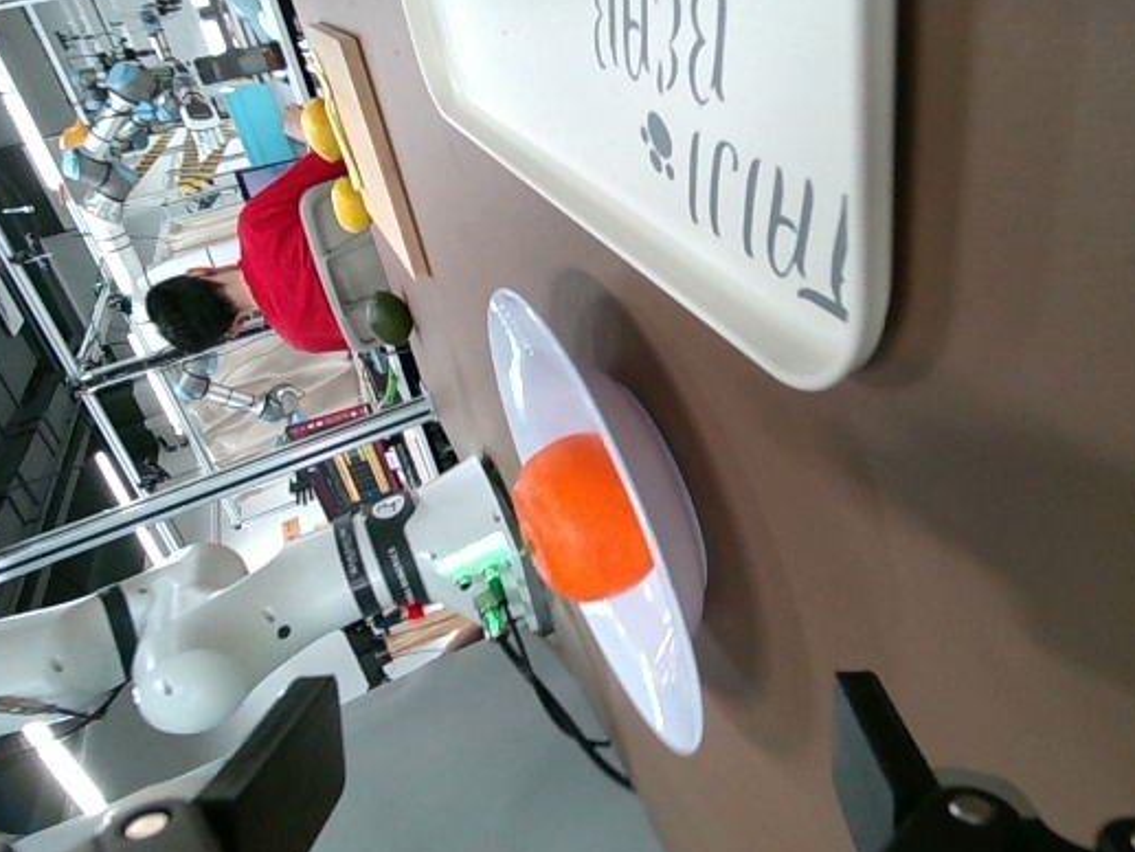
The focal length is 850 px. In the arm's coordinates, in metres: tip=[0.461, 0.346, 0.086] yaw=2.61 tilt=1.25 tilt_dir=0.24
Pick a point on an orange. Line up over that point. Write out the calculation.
Orange: at (582, 532)
Spot straight below the gripper: (944, 520)
Gap right in the picture ≈ -0.118 m
Gap up in the picture ≈ -0.143 m
Picture right, in the arm's axes = (cos(yaw), sin(yaw)) = (cos(2.61), sin(2.61)) = (-0.862, 0.507)
Picture up, in the arm's axes = (-sin(yaw), cos(yaw)) = (-0.507, -0.862)
Move = gap right × picture right + gap up × picture up = -0.118 × (-0.862, 0.507) + (-0.143) × (-0.507, -0.862) = (0.174, 0.063) m
Goal = tip + move = (0.461, 0.346) + (0.174, 0.063) = (0.635, 0.409) m
Distance to move = √(0.174² + 0.063²) = 0.185 m
Lined up before moving (within 0.02 m)? 0.185 ≥ 0.02, so no
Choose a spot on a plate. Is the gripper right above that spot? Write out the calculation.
Plate: at (554, 400)
Spot straight below the gripper: (944, 520)
Gap right in the picture ≈ -0.203 m
Gap up in the picture ≈ -0.159 m (as if seen from straight overhead; perspective puts the point's pixel above the landing spot)
Picture right, in the arm's axes = (cos(yaw), sin(yaw)) = (cos(2.61), sin(2.61)) = (-0.862, 0.507)
Picture up, in the arm's axes = (-sin(yaw), cos(yaw)) = (-0.507, -0.862)
Move = gap right × picture right + gap up × picture up = -0.203 × (-0.862, 0.507) + (-0.159) × (-0.507, -0.862) = (0.256, 0.034) m
Goal = tip + move = (0.461, 0.346) + (0.256, 0.034) = (0.717, 0.380) m
Distance to move = √(0.256² + 0.034²) = 0.258 m
Lined up (within 0.02 m)? 0.258 ≥ 0.02, so no
